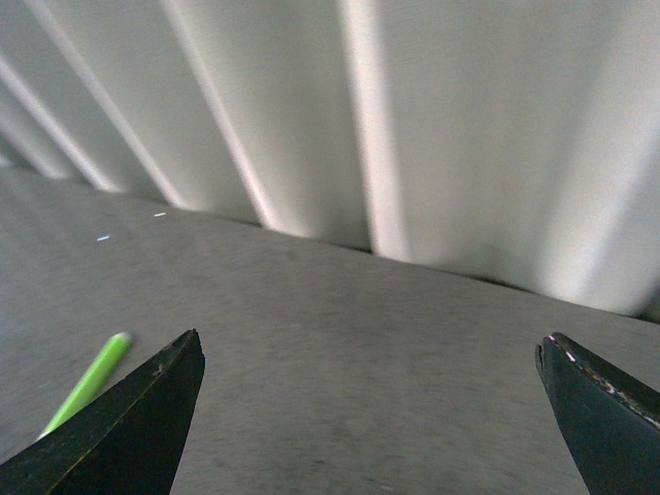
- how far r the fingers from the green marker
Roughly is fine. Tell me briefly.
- approx 38cm
